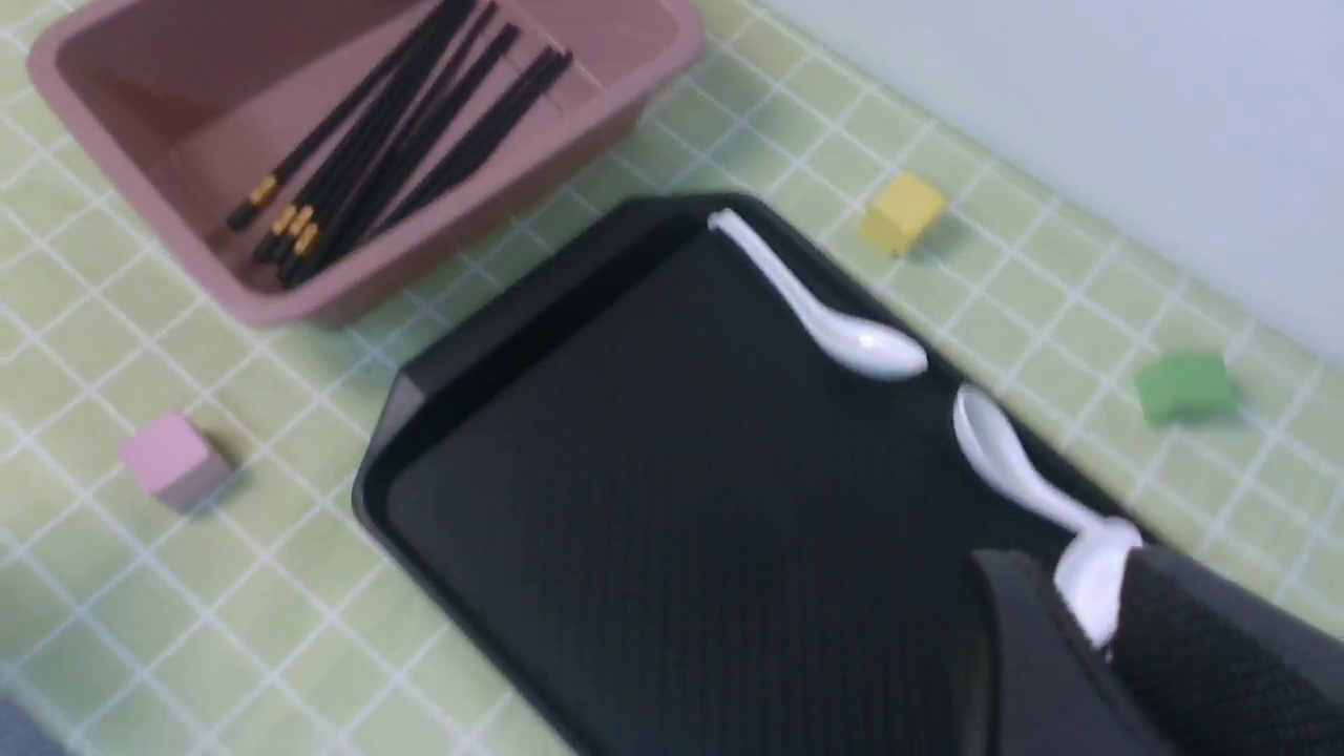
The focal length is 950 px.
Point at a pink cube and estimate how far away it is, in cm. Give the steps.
Location: (167, 463)
Endpoints: (141, 428), (211, 501)
Apparent size = √((211 − 141)² + (501 − 428)²) = 101 px
Actual size ≈ 5.1 cm
Depth = focal length × actual size ÷ apparent size = 950 × 5.1 ÷ 101 = 48.0 cm
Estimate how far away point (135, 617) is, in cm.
47.7
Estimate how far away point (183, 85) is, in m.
0.556
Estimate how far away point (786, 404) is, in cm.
53.5
